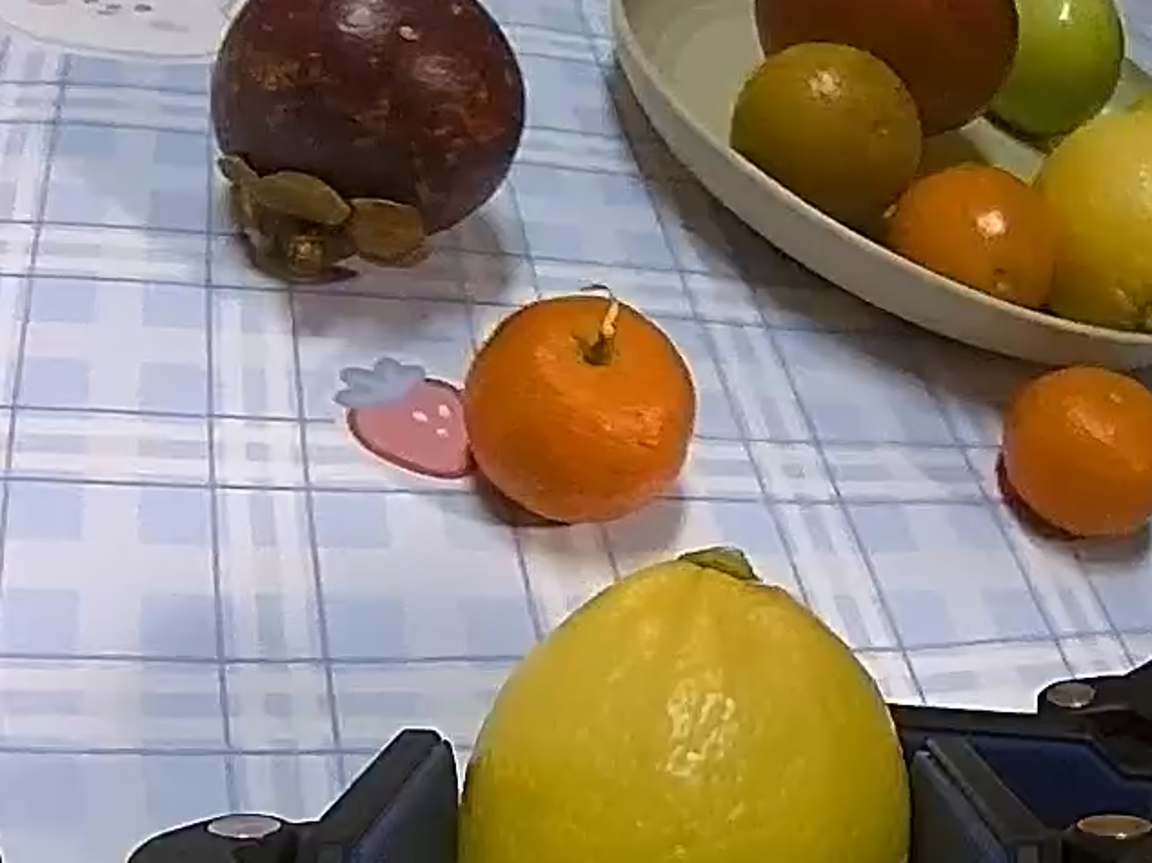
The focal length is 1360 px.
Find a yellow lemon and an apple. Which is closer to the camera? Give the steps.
Yellow lemon: pixel (678, 800), depth ≈ 13.1 cm
Apple: pixel (882, 11), depth ≈ 31.0 cm
Depths: 13.1 < 31.0
Closer: yellow lemon
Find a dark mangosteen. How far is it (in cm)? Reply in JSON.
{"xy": [362, 99], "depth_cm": 22.5}
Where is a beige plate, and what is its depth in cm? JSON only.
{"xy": [700, 39], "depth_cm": 35.7}
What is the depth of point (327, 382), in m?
0.240
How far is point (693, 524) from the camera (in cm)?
24.5
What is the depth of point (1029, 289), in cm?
28.4
